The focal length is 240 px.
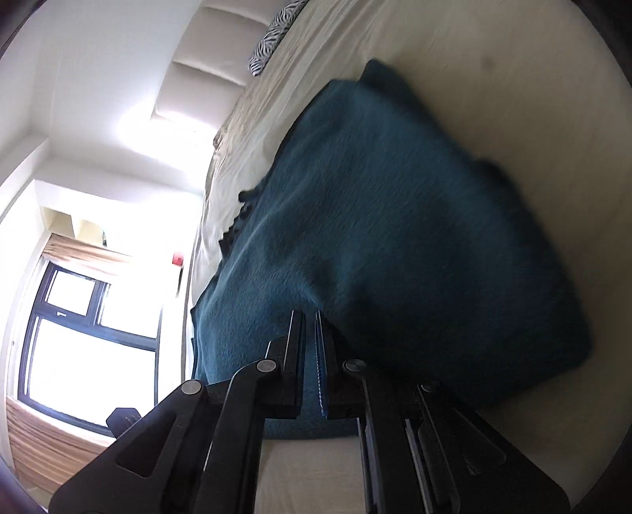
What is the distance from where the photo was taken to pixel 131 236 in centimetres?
203.1

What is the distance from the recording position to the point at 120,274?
208.3cm

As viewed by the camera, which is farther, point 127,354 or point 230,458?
point 127,354

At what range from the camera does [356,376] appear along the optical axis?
7.3 centimetres

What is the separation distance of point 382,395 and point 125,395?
8.820 feet

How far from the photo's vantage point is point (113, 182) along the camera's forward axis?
1.705 meters

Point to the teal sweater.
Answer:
[375,222]

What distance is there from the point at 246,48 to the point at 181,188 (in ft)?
5.074

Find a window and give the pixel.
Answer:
[79,336]

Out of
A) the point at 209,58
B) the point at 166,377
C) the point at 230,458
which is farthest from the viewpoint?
the point at 166,377

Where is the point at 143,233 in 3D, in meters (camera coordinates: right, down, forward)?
(-1.693, -0.214, 2.055)

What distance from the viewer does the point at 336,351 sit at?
91mm

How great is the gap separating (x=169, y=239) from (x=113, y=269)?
0.809 metres

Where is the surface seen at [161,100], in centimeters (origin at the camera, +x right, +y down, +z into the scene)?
(-110.9, -113.9, 129.4)

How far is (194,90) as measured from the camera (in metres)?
1.284

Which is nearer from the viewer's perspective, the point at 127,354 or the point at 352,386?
the point at 352,386

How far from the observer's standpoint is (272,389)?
7.3 centimetres

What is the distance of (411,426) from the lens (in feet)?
0.195

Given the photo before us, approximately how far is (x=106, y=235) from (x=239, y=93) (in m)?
1.977
